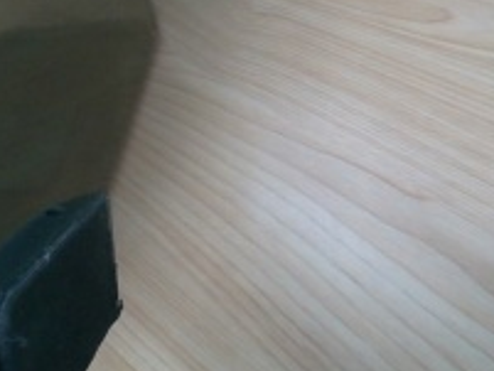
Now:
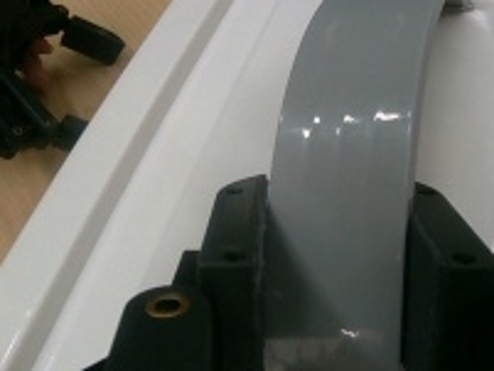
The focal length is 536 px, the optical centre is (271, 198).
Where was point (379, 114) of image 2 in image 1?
out of view
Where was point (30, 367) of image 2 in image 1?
out of view
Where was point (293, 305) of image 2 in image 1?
moved
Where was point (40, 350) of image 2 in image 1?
out of view
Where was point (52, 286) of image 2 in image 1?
out of view
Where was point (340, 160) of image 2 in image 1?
out of view
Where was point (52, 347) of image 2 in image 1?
out of view
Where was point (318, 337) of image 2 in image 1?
out of view
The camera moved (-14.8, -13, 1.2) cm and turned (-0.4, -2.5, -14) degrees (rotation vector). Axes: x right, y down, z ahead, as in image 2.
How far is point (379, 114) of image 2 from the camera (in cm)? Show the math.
In image 1: out of view, so can't triangulate
Depth ≈ 8.6 cm
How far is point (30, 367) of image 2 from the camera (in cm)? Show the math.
In image 1: out of view, so can't triangulate
Depth ≈ 11.4 cm
